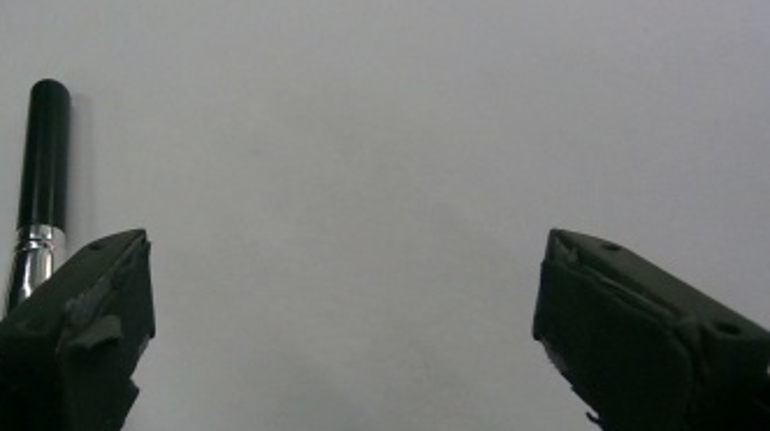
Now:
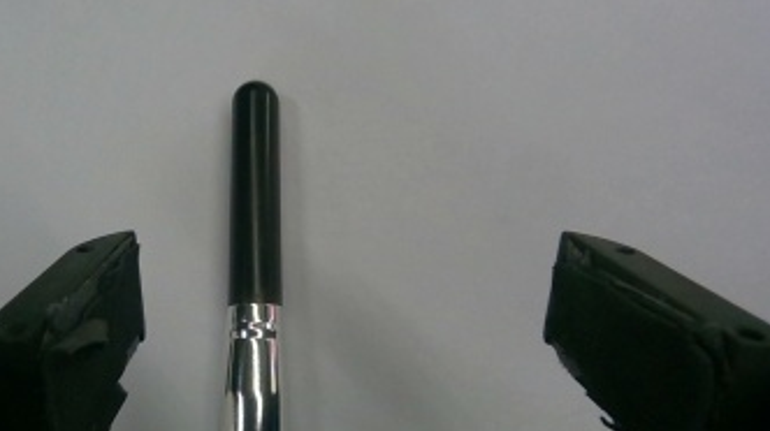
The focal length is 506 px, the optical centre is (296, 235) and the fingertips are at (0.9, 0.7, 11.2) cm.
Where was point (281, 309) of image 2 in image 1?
[62, 232]
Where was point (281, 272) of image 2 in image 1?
[63, 205]
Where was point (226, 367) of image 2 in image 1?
[10, 277]
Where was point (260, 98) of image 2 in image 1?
[51, 92]
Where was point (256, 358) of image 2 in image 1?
[32, 263]
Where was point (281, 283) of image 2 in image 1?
[65, 216]
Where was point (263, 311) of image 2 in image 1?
[39, 230]
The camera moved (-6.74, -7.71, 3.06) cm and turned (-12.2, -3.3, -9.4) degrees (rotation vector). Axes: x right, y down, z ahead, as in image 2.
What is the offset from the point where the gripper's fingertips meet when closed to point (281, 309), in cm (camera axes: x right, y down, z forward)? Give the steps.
Match in image 1: (62, 232)
Lens distortion: small
Without the rotation = (62, 232) rotated by (12.2, 3.3, 9.4) degrees = (102, 88)
Disparity in y = 88 − 309 = -221 px
Pixels from centre = 88 − 235 = -147 px
Depth = (focal length × move down − pixels from centre × move ahead) / disparity = (506 × (-7.71) − (-147) × 3.06) / (-221) = (-3901.26 − (-449.82)) / (-221) = -3451.44 / (-221) = 15.6 cm
Right of the camera = (x − centre x) × depth / focal length = (281 − 296) × 15.6 / 506 = -0.5 cm
Down from the camera = (y − centre y) × depth / focal length = (309 − 235) × 15.6 / 506 = 2.3 cm
Offset = (right, down, depth) − fingertips = (-0.5, 2.3, 15.6) − (0.9, 0.7, 11.2) = (-1.4, 1.6, 4.4) cm
Is that point where the fingertips would close? no
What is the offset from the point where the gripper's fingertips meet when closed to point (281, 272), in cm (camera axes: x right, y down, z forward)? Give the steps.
Match in image 1: (63, 205)
Lens distortion: small
Without the rotation = (63, 205) rotated by (12.2, 3.3, 9.4) degrees = (105, 60)
Disparity in y = 60 − 272 = -212 px
Pixels from centre = 60 − 235 = -175 px
Depth = (focal length × move down − pixels from centre × move ahead) / disparity = (506 × (-7.71) − (-175) × 3.06) / (-212) = (-3901.26 − (-535.5)) / (-212) = -3365.76 / (-212) = 15.9 cm
Right of the camera = (x − centre x) × depth / focal length = (281 − 296) × 15.9 / 506 = -0.5 cm
Down from the camera = (y − centre y) × depth / focal length = (272 − 235) × 15.9 / 506 = 1.2 cm
Offset = (right, down, depth) − fingertips = (-0.5, 1.2, 15.9) − (0.9, 0.7, 11.2) = (-1.4, 0.5, 4.7) cm
Is that point where the fingertips would close? no
